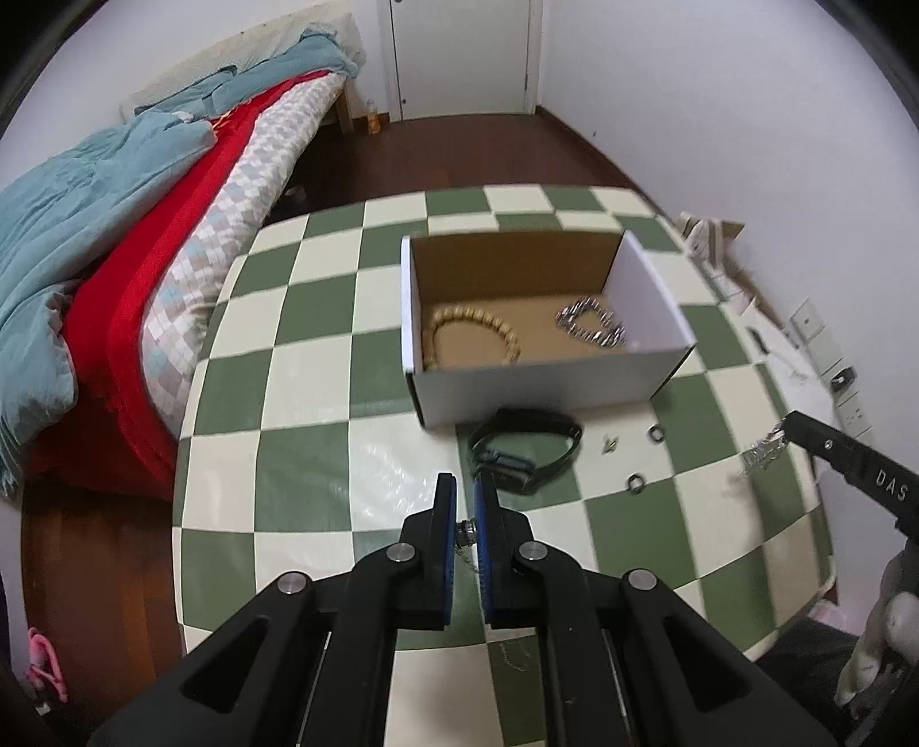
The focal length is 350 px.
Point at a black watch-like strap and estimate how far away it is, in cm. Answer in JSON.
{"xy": [515, 473], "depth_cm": 19.7}
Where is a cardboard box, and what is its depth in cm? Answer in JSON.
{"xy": [521, 276], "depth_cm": 28.0}
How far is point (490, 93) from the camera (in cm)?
160.7
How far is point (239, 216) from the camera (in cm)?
42.3
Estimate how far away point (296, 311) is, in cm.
30.0
